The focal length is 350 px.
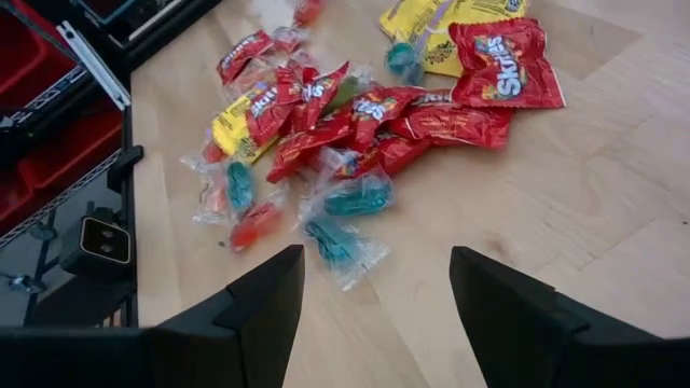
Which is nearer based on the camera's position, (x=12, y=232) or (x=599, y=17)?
(x=599, y=17)

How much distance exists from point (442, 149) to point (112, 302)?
30.8cm

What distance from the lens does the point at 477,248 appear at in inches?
7.89

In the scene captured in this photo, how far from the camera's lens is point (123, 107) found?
535 millimetres

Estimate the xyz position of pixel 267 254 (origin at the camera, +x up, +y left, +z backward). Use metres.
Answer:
(-0.044, 0.059, -0.263)

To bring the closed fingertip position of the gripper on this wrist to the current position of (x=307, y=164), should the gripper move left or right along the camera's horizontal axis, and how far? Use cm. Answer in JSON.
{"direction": "left", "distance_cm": 4.1}

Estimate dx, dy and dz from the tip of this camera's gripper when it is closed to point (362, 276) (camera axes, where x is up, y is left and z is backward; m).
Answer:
(-0.032, 0.000, -0.112)

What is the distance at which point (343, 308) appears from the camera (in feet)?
0.711

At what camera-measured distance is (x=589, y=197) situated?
188 millimetres

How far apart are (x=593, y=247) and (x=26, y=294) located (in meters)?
2.616

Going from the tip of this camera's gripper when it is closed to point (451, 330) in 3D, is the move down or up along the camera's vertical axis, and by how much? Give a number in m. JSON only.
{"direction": "down", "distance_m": 0.052}

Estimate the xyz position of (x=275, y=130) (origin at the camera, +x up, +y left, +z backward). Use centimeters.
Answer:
(5.9, 6.3, -31.1)

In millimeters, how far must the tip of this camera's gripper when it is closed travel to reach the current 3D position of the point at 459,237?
114

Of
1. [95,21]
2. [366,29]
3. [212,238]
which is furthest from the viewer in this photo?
[95,21]

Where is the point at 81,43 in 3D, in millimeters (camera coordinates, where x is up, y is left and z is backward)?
(234, 403, -524)

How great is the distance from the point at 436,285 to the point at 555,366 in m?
0.141

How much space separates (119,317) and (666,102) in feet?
1.390

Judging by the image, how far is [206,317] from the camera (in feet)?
0.200

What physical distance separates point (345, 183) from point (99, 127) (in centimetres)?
173.5

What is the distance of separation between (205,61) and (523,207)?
18.30 inches

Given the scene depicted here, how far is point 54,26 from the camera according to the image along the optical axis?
0.523 metres

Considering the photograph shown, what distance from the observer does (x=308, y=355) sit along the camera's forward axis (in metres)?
0.212

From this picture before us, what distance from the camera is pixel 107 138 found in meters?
1.521

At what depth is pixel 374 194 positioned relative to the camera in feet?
0.769

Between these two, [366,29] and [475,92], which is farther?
[366,29]

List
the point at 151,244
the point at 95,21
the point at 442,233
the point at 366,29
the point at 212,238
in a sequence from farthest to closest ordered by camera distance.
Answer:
the point at 95,21, the point at 366,29, the point at 151,244, the point at 212,238, the point at 442,233
